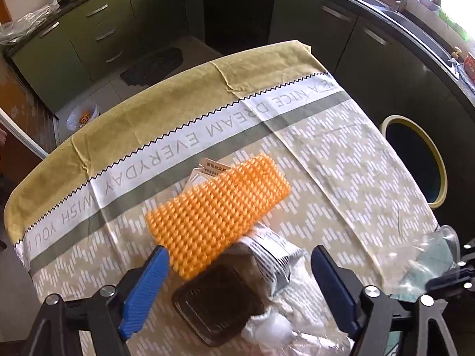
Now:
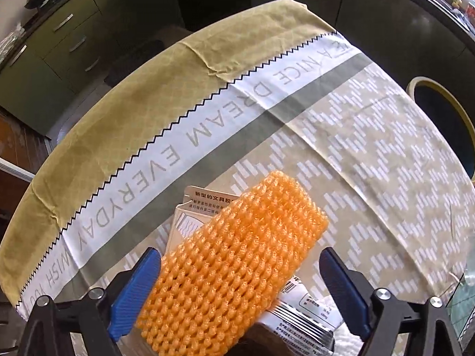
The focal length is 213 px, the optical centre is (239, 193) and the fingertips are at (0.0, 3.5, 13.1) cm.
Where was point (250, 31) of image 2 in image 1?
[261, 64]
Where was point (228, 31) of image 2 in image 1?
[246, 61]
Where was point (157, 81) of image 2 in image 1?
[191, 87]
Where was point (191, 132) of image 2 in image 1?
[209, 127]
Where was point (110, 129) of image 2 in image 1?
[150, 112]
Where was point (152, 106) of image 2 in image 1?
[184, 103]
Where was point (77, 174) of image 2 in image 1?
[115, 138]
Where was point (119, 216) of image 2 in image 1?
[146, 173]
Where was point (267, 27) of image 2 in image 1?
[274, 63]
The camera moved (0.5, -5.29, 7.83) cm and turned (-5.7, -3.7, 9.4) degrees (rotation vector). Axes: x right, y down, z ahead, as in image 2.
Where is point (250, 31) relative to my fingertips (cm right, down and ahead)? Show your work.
In image 1: (261, 64)
Lens distortion: too large to triangulate
Depth: about 20.0 cm
Right of the camera: about 1.3 cm
Down from the camera: about -19.5 cm
From the fingertips = (right, down, depth) - fingertips = (1.3, -19.5, 20.0) - (0.0, 3.5, 13.1) = (1.3, -23.0, 6.9) cm
Between the fingers? no
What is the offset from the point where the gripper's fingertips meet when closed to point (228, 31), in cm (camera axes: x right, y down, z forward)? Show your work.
In image 1: (246, 61)
Lens distortion: too large to triangulate
Depth: about 19.4 cm
Right of the camera: about -1.3 cm
Down from the camera: about -19.0 cm
From the fingertips = (right, down, depth) - fingertips = (-1.3, -19.0, 19.4) - (0.0, 3.5, 13.1) = (-1.3, -22.5, 6.3) cm
Between the fingers? no
